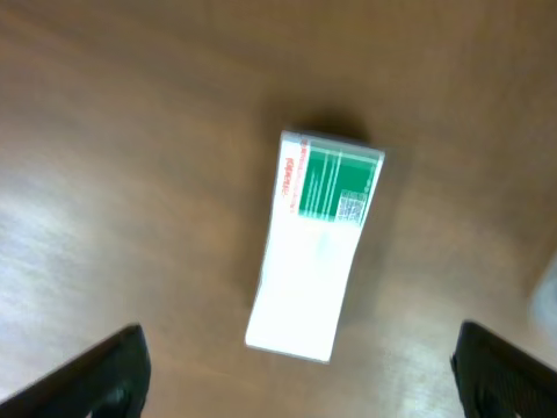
Does the surface at column 46, row 119 sit beyond the 4 inches mark from the camera? True or false? -> True
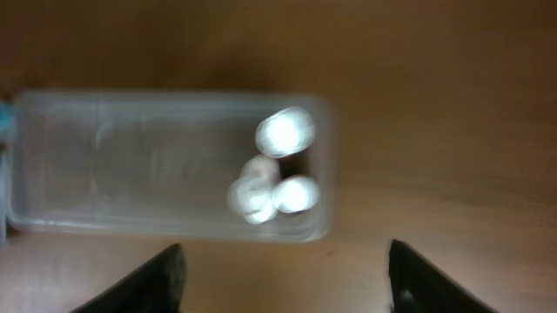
Does the surface at column 379, row 76 sit beyond the 8 inches mark from the camera? True or false? -> True
